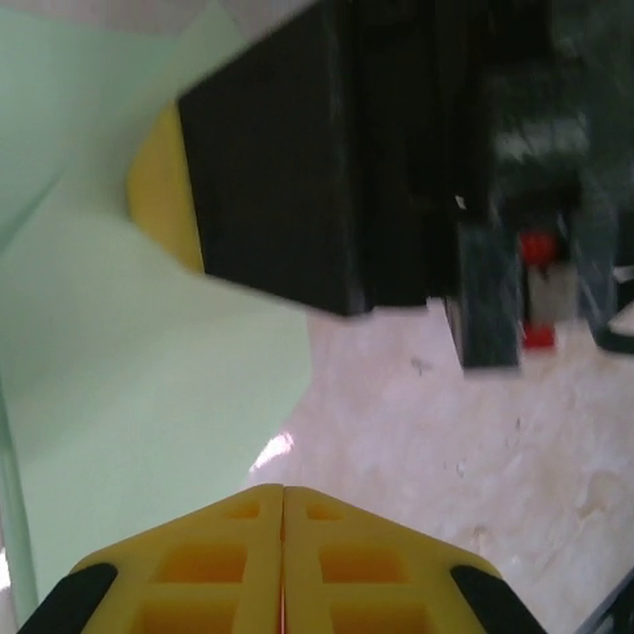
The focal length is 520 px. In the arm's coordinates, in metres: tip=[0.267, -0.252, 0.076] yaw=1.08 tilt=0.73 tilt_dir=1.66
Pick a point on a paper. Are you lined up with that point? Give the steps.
Paper: at (131, 370)
Where the gripper would land if lowered vertically: (147, 428)
Offset right in the image ≈ -0.004 m
Offset up in the image ≈ 0.017 m
Image right, in the arm's axes = (cos(yaw), sin(yaw)) = (cos(1.08), sin(1.08)) = (0.471, 0.882)
Image up, in the arm's axes = (-sin(yaw), cos(yaw)) = (-0.882, 0.471)
Move = offset right · image right + offset up · image up = -0.004 · (0.471, 0.882) + 0.017 · (-0.882, 0.471) = (-0.017, 0.004) m
New position = tip + move = (0.267, -0.252) + (-0.017, 0.004) = (0.250, -0.248) m
Length of the move = √((-0.017)² + 0.004²) = 0.017 m
Lined up (within 0.02 m)? 0.017 < 0.02, so yes
